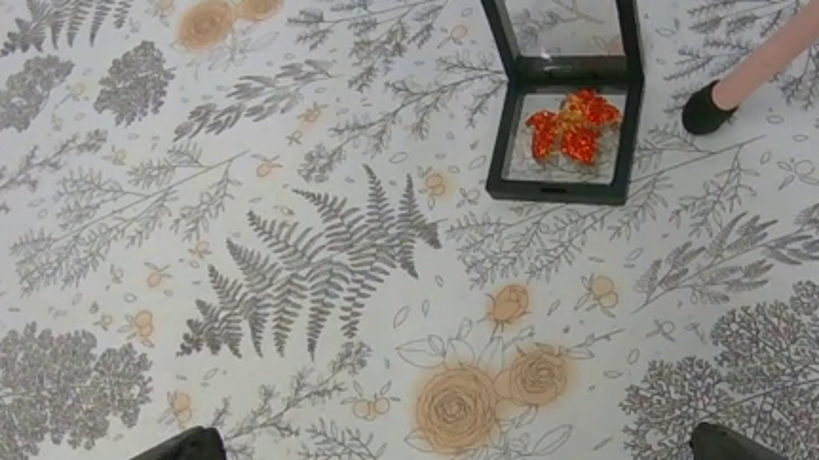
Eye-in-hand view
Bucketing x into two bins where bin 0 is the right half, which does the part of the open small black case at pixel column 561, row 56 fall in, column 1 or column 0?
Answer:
Column 0.
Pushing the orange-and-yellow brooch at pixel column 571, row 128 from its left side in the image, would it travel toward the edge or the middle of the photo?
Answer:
The edge.
